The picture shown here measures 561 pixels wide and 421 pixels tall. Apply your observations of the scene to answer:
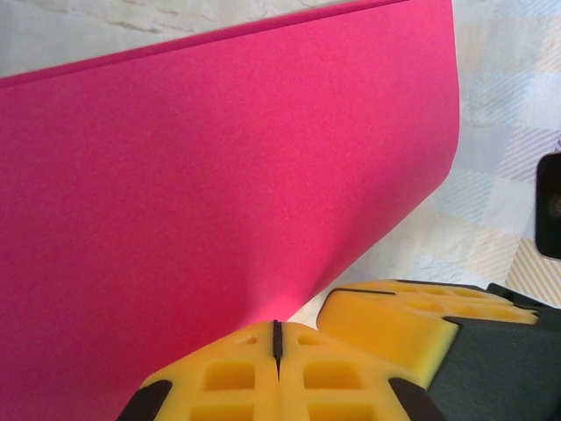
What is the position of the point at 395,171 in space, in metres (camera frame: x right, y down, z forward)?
(0.053, -0.018, 0.153)

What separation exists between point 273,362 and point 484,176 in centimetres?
26.6

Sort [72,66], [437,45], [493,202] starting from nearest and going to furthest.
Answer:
1. [72,66]
2. [437,45]
3. [493,202]

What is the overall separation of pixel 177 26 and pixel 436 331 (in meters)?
0.097

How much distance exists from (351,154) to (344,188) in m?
0.013

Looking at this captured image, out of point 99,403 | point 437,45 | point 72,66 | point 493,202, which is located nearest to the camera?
point 72,66

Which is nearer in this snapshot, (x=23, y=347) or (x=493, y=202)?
(x=23, y=347)

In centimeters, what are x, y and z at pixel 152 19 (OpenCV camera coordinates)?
(-2.5, -3.8, 6.8)

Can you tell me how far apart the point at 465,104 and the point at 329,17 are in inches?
5.34

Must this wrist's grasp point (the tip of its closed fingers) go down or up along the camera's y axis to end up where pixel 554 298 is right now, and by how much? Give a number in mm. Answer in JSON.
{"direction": "down", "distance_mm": 97}

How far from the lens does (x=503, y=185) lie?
1.069 feet

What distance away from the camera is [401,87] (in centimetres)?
13.7

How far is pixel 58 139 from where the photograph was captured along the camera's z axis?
2.44 inches

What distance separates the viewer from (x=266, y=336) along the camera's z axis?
81 mm

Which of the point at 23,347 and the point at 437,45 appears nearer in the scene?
the point at 23,347

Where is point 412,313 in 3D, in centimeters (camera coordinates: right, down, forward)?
(3.9, 2.9, 9.6)

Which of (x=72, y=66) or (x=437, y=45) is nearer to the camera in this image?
(x=72, y=66)

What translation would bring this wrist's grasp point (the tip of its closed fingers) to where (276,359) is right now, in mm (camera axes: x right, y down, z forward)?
(-1, -5, -22)

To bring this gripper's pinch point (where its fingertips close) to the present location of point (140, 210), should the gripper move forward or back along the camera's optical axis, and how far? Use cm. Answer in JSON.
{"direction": "back", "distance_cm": 1.7}

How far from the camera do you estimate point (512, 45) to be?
0.734 feet

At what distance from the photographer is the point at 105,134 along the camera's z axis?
0.221 ft

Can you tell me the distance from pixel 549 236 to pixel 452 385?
0.084 metres

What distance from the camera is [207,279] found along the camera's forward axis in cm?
9.3

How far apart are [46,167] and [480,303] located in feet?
0.419

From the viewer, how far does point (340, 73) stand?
110 millimetres

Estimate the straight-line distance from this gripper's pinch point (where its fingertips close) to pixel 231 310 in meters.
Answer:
0.018

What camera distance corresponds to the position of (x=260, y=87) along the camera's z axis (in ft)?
0.294
